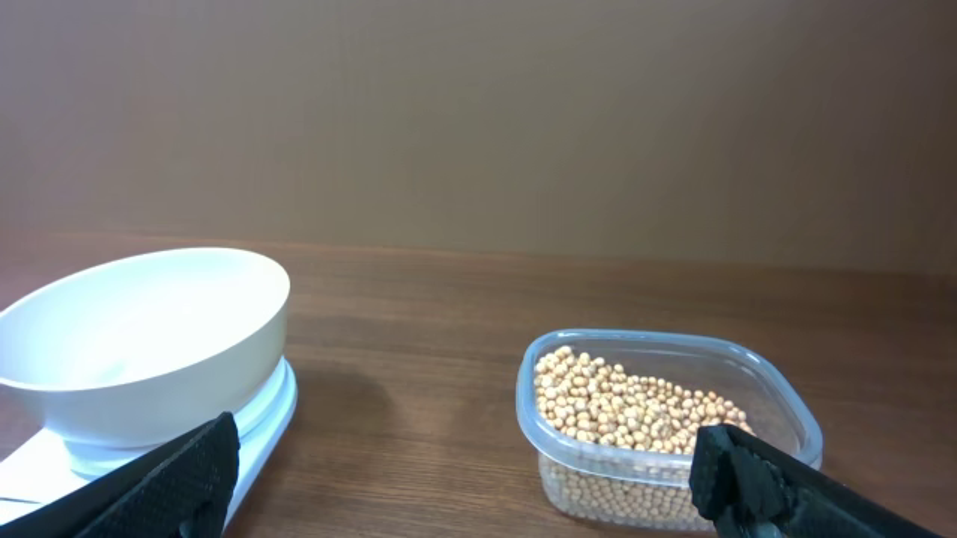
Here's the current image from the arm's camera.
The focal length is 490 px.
<question>How far is the white bowl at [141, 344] from where the fingertips are? Report lengths in centimetres. Number only.</question>
<answer>35.8</answer>
<question>Tool tip moves 20 centimeters along its heading. Still short of the white scale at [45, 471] afterwards?</question>
<answer>No.</answer>
<question>Give me the side offset to the white scale, measured from the fingertips. Report lengths in centimetres.</question>
<answer>left: 25.2</answer>
